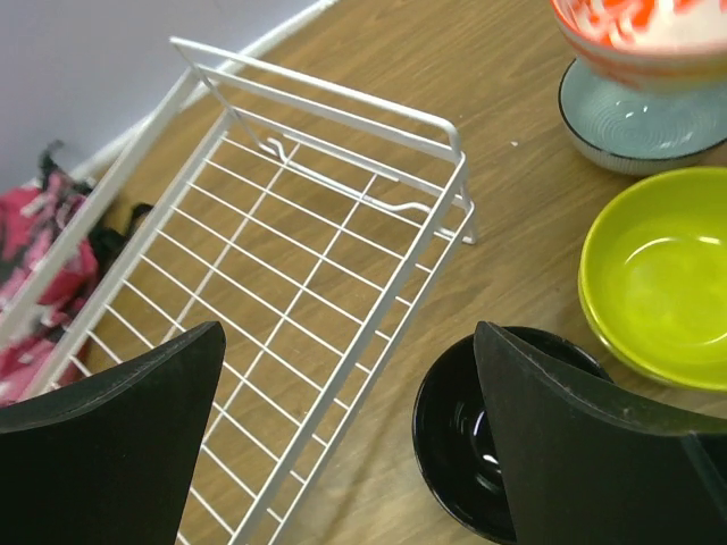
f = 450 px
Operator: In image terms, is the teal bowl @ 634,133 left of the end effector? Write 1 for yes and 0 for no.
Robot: 0
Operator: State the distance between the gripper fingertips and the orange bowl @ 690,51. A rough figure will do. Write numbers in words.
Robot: Nineteen centimetres
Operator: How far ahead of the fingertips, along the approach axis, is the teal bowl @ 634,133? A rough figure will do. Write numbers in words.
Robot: Twenty-one centimetres
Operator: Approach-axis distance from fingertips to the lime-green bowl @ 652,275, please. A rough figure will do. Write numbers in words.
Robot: Nine centimetres
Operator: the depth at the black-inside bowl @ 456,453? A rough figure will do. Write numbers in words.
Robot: Twenty-seven centimetres
